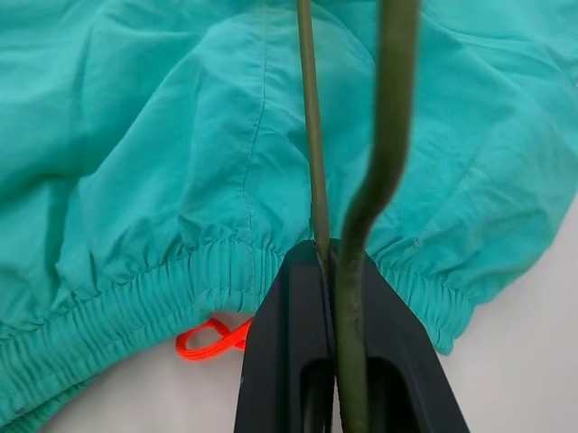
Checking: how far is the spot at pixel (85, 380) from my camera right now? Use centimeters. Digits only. 10.6
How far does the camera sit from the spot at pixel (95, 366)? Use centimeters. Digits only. 10.4
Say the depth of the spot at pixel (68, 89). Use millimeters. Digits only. 112
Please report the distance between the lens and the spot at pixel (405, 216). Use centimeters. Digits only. 10.7
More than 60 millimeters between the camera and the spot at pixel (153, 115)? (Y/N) Y
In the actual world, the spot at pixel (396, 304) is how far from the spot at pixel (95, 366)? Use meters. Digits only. 0.090
